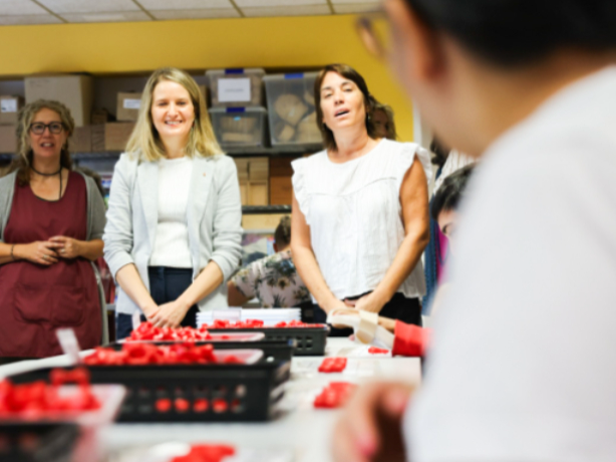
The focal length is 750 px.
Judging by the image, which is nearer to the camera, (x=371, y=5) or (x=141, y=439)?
(x=141, y=439)

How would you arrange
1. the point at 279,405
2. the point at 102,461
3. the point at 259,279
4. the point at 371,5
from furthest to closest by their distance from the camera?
the point at 371,5, the point at 259,279, the point at 279,405, the point at 102,461

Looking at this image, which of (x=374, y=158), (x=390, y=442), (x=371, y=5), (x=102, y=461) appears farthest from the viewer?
(x=371, y=5)

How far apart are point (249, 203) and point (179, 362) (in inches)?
167

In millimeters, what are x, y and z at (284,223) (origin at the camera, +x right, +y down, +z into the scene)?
(-120, -38, 3805)

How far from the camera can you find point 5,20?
5641 mm

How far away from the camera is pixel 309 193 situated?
2.64 m

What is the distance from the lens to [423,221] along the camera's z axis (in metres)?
2.55

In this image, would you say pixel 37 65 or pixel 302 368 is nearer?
pixel 302 368

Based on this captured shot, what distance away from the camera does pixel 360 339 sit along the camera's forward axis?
1.91 metres

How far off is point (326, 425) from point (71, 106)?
495 cm

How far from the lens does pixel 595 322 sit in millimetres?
374

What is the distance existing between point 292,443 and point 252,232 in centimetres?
420

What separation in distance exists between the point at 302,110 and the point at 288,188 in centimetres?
55

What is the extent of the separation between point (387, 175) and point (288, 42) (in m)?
3.38

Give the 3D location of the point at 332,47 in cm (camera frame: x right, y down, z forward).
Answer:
(18, -137, 567)

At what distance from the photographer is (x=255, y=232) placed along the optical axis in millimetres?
5098

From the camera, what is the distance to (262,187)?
537 centimetres

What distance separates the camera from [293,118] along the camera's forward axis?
5.32 meters

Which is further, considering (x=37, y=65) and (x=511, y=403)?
(x=37, y=65)

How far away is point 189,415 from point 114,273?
1.52 meters

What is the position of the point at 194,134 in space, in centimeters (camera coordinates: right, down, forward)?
(-41, -34, 267)

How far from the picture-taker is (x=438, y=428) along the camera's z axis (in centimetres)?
39
